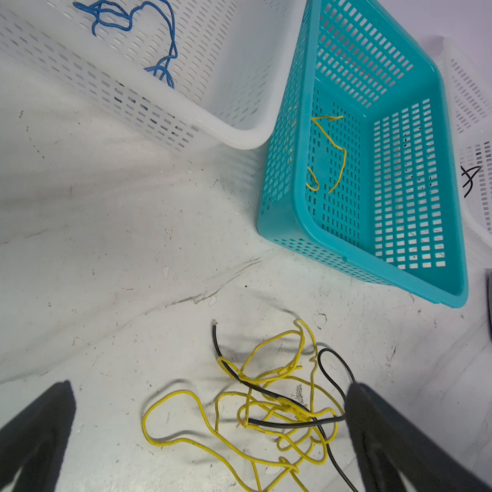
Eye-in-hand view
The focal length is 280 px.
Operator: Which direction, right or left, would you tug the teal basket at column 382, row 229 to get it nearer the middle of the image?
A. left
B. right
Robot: A.
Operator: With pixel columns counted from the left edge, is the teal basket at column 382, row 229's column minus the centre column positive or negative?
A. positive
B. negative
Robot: A.
